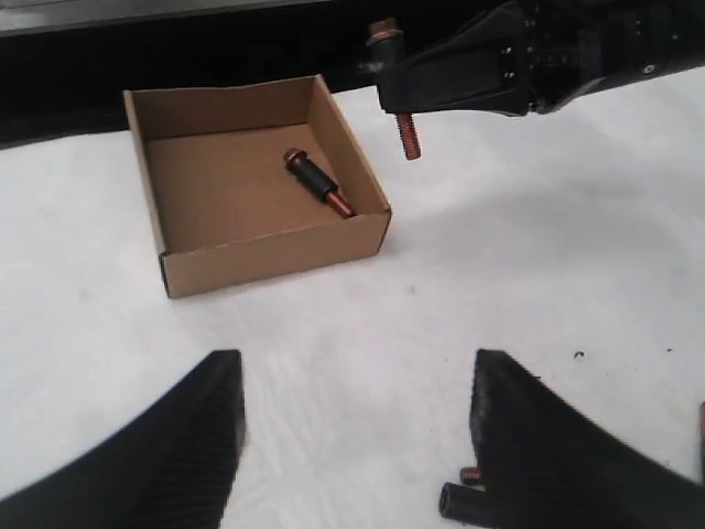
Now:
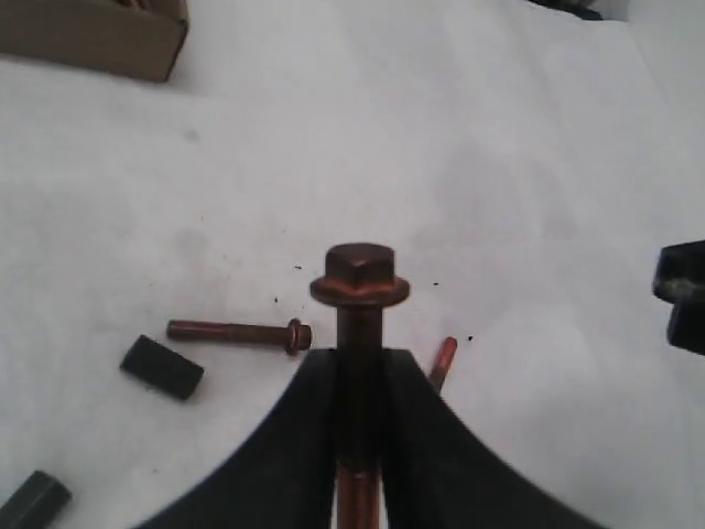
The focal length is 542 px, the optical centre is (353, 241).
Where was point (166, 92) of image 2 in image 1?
[380, 260]
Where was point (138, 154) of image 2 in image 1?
[379, 321]
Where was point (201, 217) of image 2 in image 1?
[443, 358]
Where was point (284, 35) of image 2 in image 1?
[446, 174]
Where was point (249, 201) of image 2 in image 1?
[473, 330]
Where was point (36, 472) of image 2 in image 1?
out of view
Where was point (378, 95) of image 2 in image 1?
[541, 192]
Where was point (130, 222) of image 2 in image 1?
[395, 380]
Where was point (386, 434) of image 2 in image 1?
on the gripper
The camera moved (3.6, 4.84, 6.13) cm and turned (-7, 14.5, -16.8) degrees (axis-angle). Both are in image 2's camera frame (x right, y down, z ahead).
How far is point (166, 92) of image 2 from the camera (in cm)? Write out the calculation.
In image 1: (380, 260)
Lens distortion: small
Corrected for the turn = (380, 260) rotated by (7, -14.5, 16.8) degrees = (246, 181)
Disparity in y = 181 - 92 = 89 px
Pixels from centre = 181 - 241 = -60 px
Depth = (focal length × move down - pixels from centre × move ahead) / disparity = (542 × 4.84 - (-60) × 6.13) / 89 = (2623.28 - (-367.8)) / 89 = 2991.08 / 89 = 33.6 cm
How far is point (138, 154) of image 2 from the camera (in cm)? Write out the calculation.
In image 1: (379, 321)
Lens distortion: small
Corrected for the turn = (379, 321) rotated by (7, -14.5, 16.8) degrees = (227, 240)
Disparity in x = 227 - 138 = 89 px
Pixels from centre = 227 - 353 = -126 px
Depth = (focal length × move right - pixels from centre × move ahead) / disparity = (542 × 3.6 - (-126) × 6.13) / 89 = (1951.2 - (-772.38)) / 89 = 2723.58 / 89 = 30.6 cm
